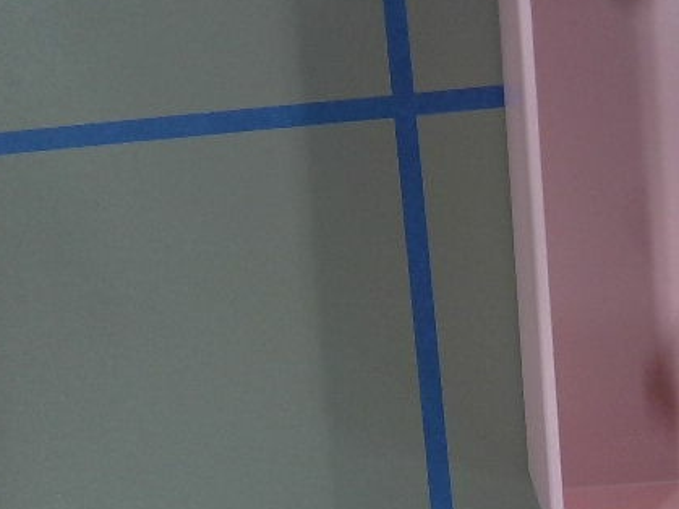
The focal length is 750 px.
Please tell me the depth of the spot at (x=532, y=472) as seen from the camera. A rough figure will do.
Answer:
About 31 cm
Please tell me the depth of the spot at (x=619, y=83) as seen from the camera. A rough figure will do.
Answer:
About 33 cm
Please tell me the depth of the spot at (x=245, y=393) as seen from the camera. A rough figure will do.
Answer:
About 34 cm
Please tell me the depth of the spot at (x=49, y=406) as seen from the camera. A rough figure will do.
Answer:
About 35 cm
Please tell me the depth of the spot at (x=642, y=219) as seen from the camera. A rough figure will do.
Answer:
About 32 cm
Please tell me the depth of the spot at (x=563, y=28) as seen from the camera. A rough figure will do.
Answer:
About 33 cm
